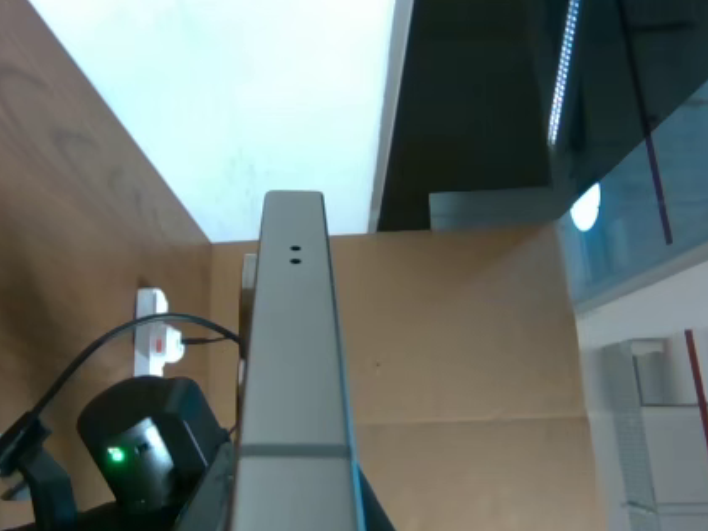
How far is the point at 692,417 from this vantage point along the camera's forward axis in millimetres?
3102

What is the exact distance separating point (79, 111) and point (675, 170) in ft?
9.592

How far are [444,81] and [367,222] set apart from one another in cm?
46.9

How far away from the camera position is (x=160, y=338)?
0.730 meters

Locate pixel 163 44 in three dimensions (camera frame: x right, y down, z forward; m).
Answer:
(-0.208, -0.242, 0.583)

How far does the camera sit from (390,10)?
57.5cm

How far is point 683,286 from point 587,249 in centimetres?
112.9

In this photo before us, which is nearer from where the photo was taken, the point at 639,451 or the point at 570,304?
the point at 570,304

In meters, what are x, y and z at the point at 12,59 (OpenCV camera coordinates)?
(-0.312, -0.189, 0.472)

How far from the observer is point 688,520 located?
2.958 meters

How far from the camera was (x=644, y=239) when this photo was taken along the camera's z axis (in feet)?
9.540

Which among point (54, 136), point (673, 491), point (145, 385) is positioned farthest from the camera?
point (673, 491)

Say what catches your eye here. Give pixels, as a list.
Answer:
- phone (295, 380)

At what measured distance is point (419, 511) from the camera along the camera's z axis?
40.83 inches

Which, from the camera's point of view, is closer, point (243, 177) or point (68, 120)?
point (68, 120)

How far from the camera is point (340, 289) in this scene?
1.167 metres

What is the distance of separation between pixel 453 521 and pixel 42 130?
94.3cm

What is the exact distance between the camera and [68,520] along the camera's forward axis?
32.0cm
